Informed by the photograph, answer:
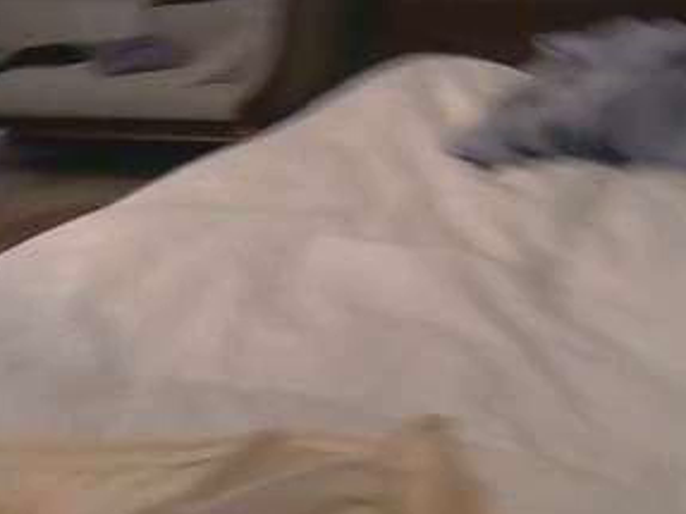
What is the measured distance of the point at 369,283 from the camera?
688 mm

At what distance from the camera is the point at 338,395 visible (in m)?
0.541

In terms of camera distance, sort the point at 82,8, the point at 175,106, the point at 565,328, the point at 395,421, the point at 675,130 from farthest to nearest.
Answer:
the point at 82,8 > the point at 175,106 > the point at 675,130 > the point at 565,328 > the point at 395,421

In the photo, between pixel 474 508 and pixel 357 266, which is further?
pixel 357 266

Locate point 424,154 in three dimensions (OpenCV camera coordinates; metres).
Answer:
(0.093, -0.117, 1.097)

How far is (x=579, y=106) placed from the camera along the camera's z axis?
1014 mm

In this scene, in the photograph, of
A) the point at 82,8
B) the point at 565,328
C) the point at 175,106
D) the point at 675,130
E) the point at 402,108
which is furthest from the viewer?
the point at 82,8

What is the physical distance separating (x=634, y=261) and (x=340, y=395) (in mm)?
291

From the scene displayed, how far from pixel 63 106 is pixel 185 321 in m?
3.091

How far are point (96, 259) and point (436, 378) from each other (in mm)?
341

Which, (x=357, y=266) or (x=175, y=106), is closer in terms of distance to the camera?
(x=357, y=266)

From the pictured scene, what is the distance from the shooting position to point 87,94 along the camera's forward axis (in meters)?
3.487

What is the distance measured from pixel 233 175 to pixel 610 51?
488 millimetres

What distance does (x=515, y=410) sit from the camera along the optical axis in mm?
526

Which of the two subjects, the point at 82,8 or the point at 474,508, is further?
the point at 82,8

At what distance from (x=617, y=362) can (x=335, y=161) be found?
55.8 centimetres

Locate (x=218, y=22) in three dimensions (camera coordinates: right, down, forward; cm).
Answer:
(-51.4, -96.1, 394.1)

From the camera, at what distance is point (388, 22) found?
3219 mm

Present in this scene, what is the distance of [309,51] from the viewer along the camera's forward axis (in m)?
3.244

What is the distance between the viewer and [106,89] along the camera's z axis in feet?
11.456

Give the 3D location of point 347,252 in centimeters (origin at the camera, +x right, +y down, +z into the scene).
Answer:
(0.4, -0.3, 75.0)

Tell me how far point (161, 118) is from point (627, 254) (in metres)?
2.831

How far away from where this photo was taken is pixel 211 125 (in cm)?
330.0
